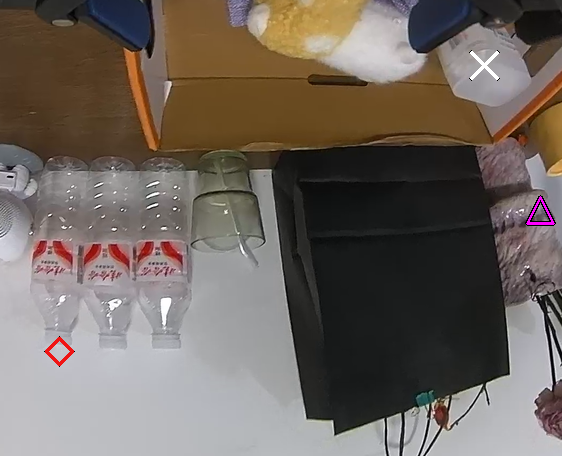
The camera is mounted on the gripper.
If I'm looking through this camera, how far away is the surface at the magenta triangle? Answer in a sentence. The surface at the magenta triangle lies at roughly 18.7 inches from the camera.
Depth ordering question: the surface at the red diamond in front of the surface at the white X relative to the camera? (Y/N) N.
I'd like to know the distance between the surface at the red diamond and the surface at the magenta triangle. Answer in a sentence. As the crow flies, the surface at the red diamond to the surface at the magenta triangle is 25.6 inches.
